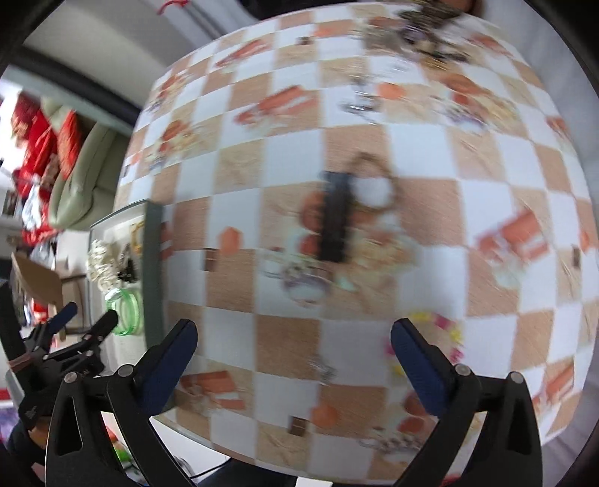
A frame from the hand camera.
Q: If you measured straight from point 302,452 to the checkered tablecloth at 412,157 with a ruler, what would you get?
A: 2.771 m B: 0.326 m C: 1.358 m D: 0.666 m
A: B
Q: Give me the direct distance from point 397,441 to point 155,161.
A: 0.316 m B: 0.201 m C: 0.497 m D: 0.127 m
A: C
Q: Depth estimate for the checkered tablecloth at 412,157, please.
A: 0.184 m B: 0.106 m
A: A
